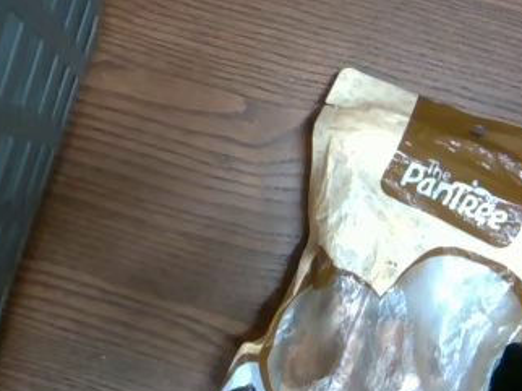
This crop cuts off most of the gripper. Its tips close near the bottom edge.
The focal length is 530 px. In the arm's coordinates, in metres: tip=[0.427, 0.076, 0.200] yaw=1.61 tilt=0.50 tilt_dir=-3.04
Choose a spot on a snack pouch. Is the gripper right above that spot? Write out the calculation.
Snack pouch: at (470, 211)
Spot straight below the gripper: (220, 263)
Gap right in the picture ≈ 0.124 m
Gap up in the picture ≈ 0.030 m
Picture right, in the arm's axes = (cos(yaw), sin(yaw)) = (cos(1.61), sin(1.61)) = (-0.039, 0.999)
Picture up, in the arm's axes = (-sin(yaw), cos(yaw)) = (-0.999, -0.039)
Move = gap right × picture right + gap up × picture up = 0.124 × (-0.039, 0.999) + 0.030 × (-0.999, -0.039) = (-0.035, 0.123) m
Target = tip + move = (0.427, 0.076) + (-0.035, 0.123) = (0.392, 0.199) m
Distance to move = √((-0.035)² + 0.123²) = 0.128 m
Lined up (within 0.02 m)? 0.128 ≥ 0.02, so no
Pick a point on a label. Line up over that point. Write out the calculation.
Label: at (466, 166)
Spot straight below the gripper: (220, 263)
Gap right in the picture ≈ 0.122 m
Gap up in the picture ≈ 0.053 m
Picture right, in the arm's axes = (cos(yaw), sin(yaw)) = (cos(1.61), sin(1.61)) = (-0.039, 0.999)
Picture up, in the arm's axes = (-sin(yaw), cos(yaw)) = (-0.999, -0.039)
Move = gap right × picture right + gap up × picture up = 0.122 × (-0.039, 0.999) + 0.053 × (-0.999, -0.039) = (-0.058, 0.120) m
Target = tip + move = (0.427, 0.076) + (-0.058, 0.120) = (0.369, 0.196) m
Distance to move = √((-0.058)² + 0.120²) = 0.133 m
Lined up already (within 0.02 m)? 0.133 ≥ 0.02, so no
